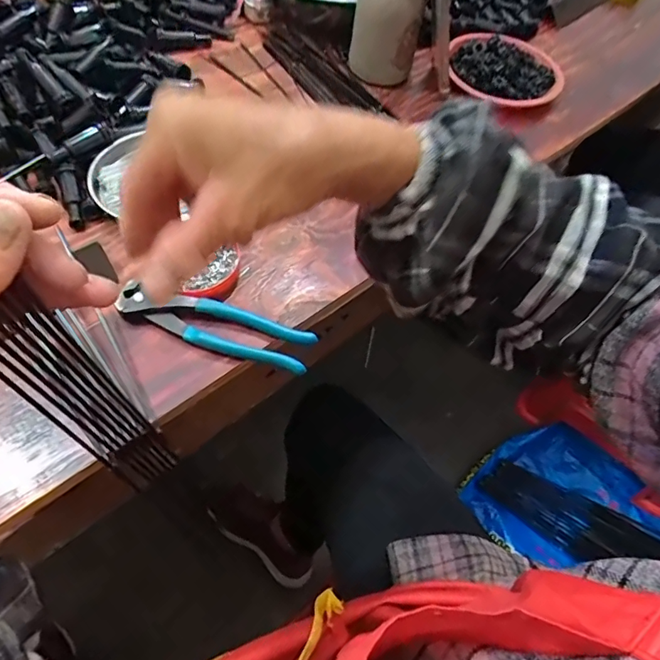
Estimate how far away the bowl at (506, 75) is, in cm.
65.0
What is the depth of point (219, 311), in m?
0.396
